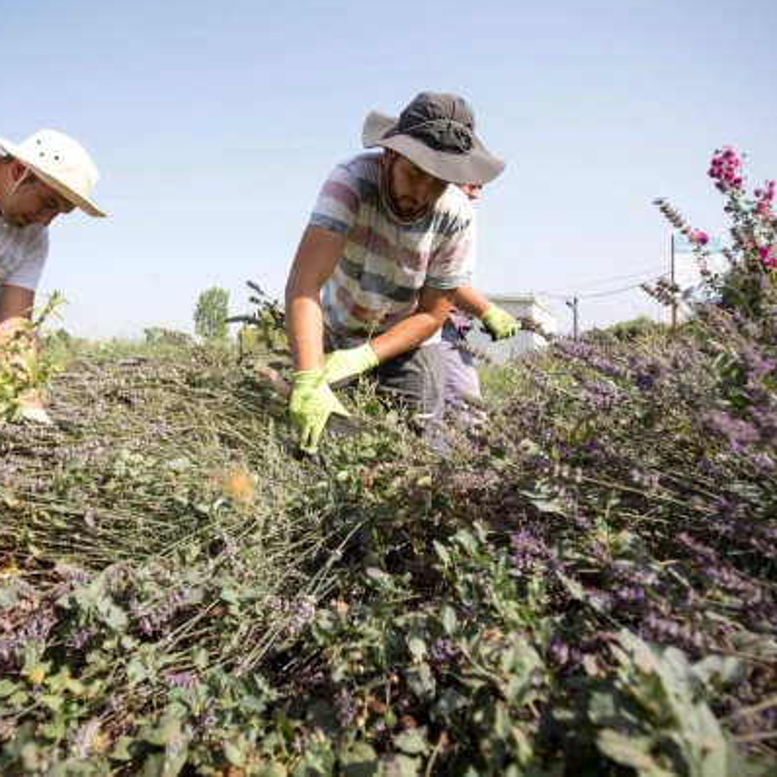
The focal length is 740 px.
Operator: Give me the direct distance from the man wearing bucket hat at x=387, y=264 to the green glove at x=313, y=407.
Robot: ~1.8 feet
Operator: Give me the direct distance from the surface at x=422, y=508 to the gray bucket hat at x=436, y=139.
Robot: ~3.0 feet
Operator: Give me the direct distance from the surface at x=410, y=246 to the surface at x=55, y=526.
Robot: ~3.9 feet
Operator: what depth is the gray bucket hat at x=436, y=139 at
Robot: The depth is 5.8 feet.
